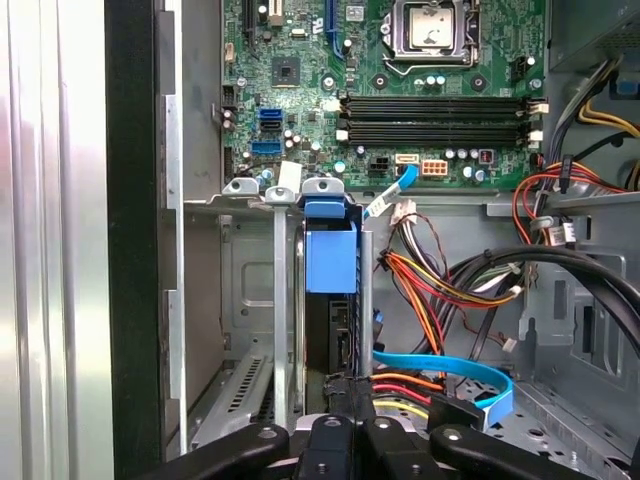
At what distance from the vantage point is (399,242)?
1.034 ft

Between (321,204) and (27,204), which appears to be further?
(27,204)

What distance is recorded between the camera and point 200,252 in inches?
10.42

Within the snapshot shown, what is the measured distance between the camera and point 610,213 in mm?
234

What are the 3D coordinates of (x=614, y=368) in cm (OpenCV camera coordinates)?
(17.5, 7.3, 23.2)

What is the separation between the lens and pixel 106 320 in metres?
0.332

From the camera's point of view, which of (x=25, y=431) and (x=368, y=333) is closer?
(x=368, y=333)

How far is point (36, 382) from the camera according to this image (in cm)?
33.3

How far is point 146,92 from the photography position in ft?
0.489

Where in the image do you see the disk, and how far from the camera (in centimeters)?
(331, 290), 16.8 centimeters

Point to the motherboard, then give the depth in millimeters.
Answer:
(401, 89), 305 millimeters

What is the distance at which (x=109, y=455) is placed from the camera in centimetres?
33.6

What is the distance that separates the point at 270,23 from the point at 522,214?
0.244 metres

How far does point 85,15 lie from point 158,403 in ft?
1.078

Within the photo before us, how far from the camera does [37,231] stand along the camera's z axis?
329mm

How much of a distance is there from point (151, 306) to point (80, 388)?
24.9cm

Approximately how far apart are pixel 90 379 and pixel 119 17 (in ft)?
0.980

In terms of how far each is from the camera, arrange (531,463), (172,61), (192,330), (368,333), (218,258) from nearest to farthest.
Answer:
(531,463)
(172,61)
(368,333)
(192,330)
(218,258)

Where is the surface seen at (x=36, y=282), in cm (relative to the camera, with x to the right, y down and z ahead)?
(-23.9, 3.2, 33.0)
